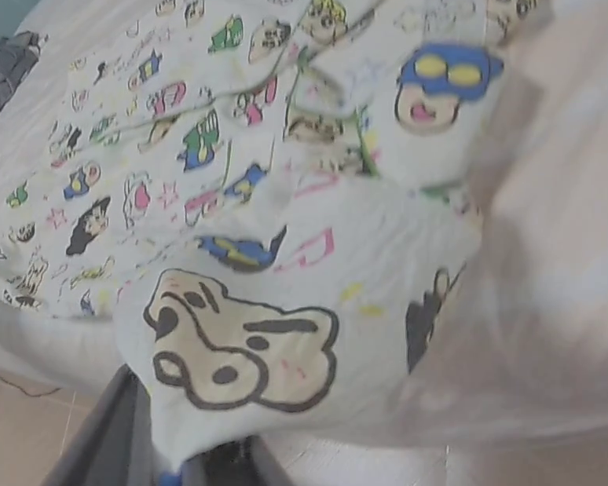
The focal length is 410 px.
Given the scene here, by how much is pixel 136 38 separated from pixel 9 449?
3.763ft

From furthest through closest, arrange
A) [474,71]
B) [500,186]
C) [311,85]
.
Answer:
[311,85] > [500,186] > [474,71]

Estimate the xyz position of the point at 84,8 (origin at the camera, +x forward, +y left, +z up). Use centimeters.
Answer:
(73.9, 48.4, 54.2)

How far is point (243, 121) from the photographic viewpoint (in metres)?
0.293

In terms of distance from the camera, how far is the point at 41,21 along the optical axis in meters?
1.039

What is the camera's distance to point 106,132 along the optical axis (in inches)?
15.15

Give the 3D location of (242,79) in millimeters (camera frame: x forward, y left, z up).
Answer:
(314, 45, 132)

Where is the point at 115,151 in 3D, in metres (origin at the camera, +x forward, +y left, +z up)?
(0.354, 0.177, 0.085)

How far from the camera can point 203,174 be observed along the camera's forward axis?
29.2cm

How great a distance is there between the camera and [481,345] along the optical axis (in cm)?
18.9

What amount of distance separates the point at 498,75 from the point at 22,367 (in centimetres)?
57.2

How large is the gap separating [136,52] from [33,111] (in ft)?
1.090

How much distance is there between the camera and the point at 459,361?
196 millimetres

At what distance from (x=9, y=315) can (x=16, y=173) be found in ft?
0.927

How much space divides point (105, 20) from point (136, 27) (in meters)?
0.209

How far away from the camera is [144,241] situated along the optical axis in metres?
0.299

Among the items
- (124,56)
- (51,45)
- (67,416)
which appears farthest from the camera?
(67,416)

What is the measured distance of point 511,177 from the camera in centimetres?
19.6

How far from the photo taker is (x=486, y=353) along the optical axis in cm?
19.0

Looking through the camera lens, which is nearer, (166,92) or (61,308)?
(61,308)

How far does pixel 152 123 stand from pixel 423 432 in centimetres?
32.3

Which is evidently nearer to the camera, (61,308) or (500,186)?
(500,186)

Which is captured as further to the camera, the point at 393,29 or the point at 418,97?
the point at 393,29
